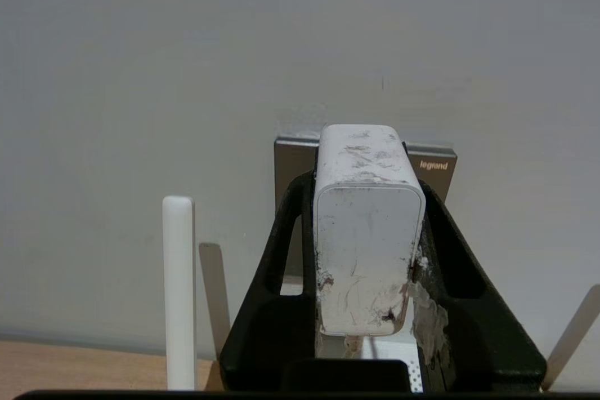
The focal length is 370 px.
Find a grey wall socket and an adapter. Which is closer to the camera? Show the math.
Grey wall socket: at (437, 163), depth ~ 18.8 cm
Adapter: at (367, 236), depth ~ 10.3 cm
Compare the depths: 10.3 < 18.8
Closer: adapter
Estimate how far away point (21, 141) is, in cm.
19.9
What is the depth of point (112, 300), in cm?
27.1
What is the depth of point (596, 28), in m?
0.160
